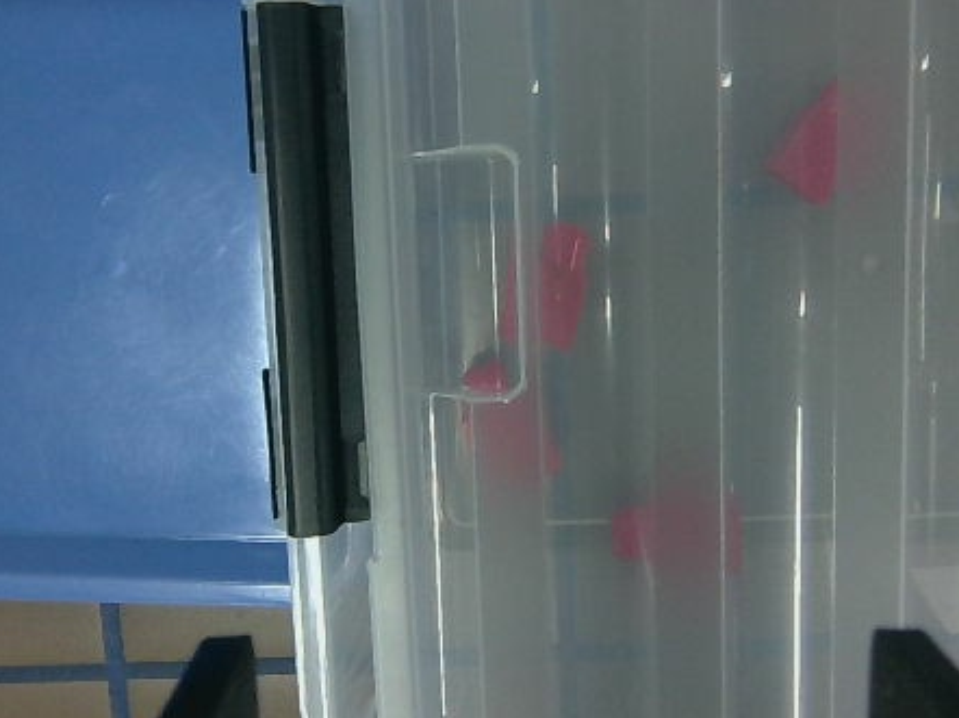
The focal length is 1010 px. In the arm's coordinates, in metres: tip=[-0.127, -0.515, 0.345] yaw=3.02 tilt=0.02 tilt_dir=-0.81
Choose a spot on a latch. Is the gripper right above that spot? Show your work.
Latch: at (311, 267)
Spot straight below the gripper: (519, 337)
Gap right in the image ≈ -0.070 m
Gap up in the image ≈ 0.050 m
Image right, in the arm's axes = (cos(yaw), sin(yaw)) = (cos(3.02), sin(3.02)) = (-0.993, 0.121)
Image up, in the arm's axes = (-sin(yaw), cos(yaw)) = (-0.121, -0.993)
Move = gap right * image right + gap up * image up = -0.070 * (-0.993, 0.121) + 0.050 * (-0.121, -0.993) = (0.063, -0.058) m
Target = tip + move = (-0.127, -0.515) + (0.063, -0.058) = (-0.064, -0.573) m
Distance to move = sqrt(0.063^2 + (-0.058)^2) = 0.086 m
Lined up (within 0.02 m)? 0.086 >= 0.02, so no
